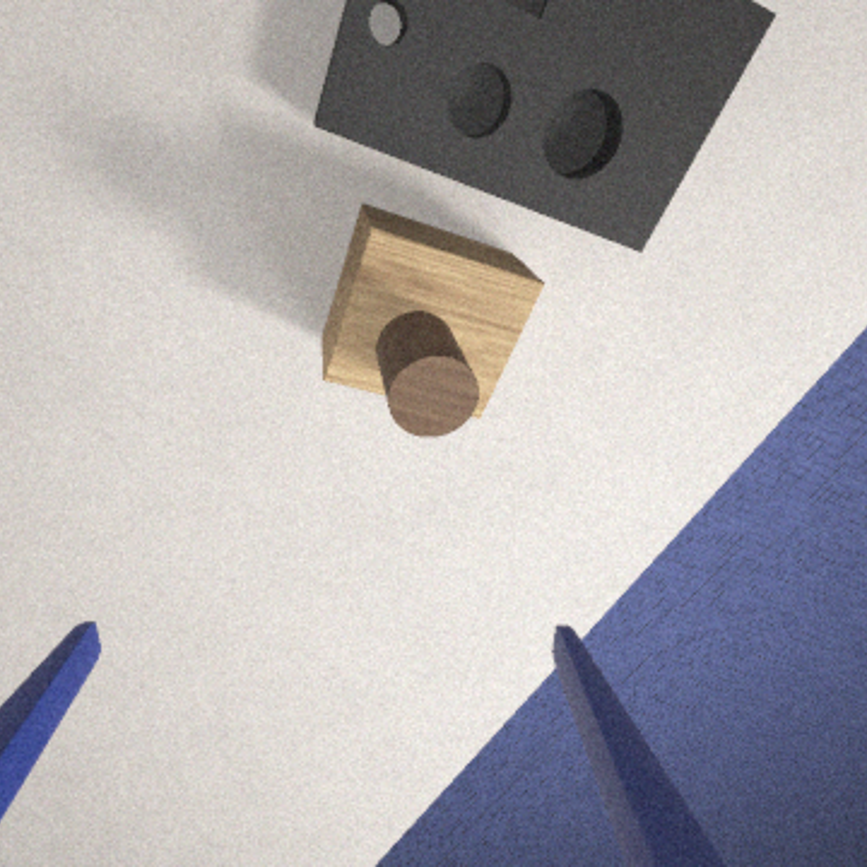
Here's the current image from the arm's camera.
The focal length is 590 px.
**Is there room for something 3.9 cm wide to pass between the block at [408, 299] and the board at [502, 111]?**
No.

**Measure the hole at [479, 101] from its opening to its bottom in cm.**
1.1 cm.

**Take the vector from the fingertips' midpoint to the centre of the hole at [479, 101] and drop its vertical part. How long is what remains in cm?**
10.2 cm.

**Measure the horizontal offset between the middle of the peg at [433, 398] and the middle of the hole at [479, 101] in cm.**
9.4 cm.

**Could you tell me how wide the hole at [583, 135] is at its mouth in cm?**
3.3 cm.

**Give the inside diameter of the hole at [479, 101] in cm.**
2.5 cm.

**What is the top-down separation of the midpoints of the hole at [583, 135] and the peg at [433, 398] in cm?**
10.4 cm.

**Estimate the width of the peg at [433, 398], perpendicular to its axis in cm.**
3.3 cm.

